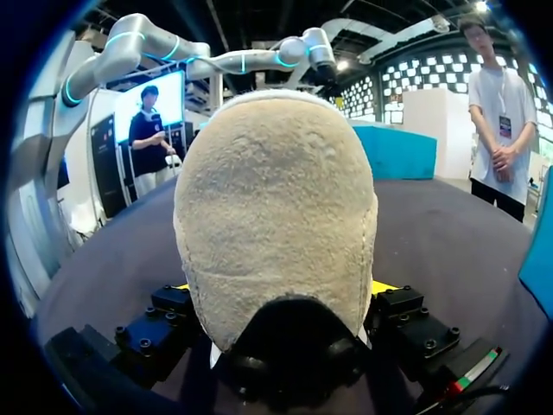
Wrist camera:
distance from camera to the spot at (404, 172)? approx. 437 mm
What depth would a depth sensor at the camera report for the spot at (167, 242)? approx. 198 mm
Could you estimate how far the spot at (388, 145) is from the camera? approx. 393 mm
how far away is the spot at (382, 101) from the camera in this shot approx. 4559 mm
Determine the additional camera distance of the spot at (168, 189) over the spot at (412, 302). approx. 395 mm
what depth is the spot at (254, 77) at approx. 5315 mm
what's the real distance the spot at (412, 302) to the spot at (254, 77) approx. 7413 mm
